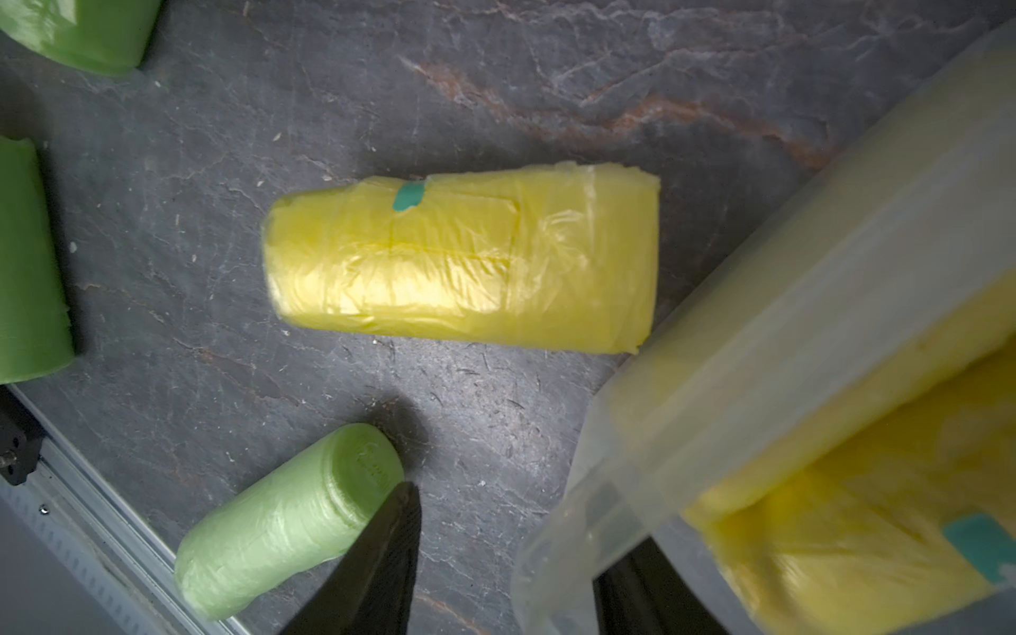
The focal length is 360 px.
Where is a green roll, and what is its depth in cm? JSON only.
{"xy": [294, 521], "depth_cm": 16.4}
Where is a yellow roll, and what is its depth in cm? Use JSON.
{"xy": [516, 256], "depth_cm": 10.8}
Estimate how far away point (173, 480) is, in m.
0.26
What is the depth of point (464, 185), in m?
0.11
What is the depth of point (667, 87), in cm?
13.2
